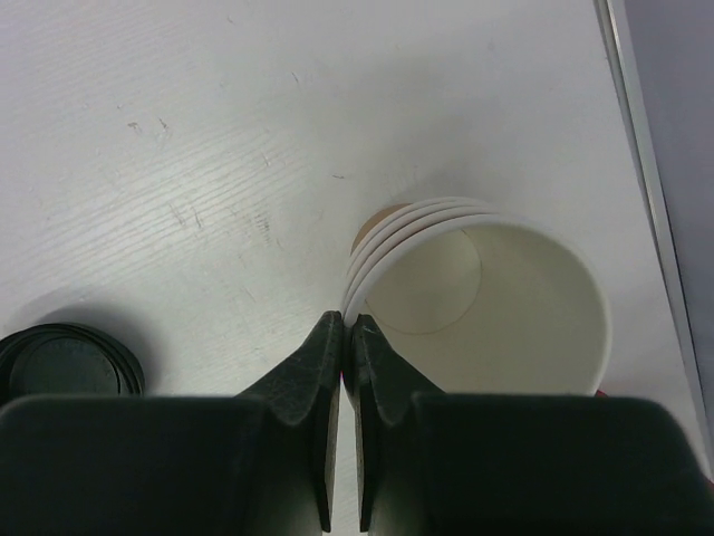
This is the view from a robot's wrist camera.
Question: Determine the 3D coordinates of the kraft cup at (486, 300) in the camera frame, defined as x right, y down, z forward, and express them in metres.
Answer: (0.062, 0.016, 0.205)

Question: In metres, how far is the black lid from the fingertips along x, y and z, given camera axes x right, y down, z forward? Positive values mean it lies in that axis's positive direction from the fingertips.
Answer: (-0.179, 0.036, 0.109)

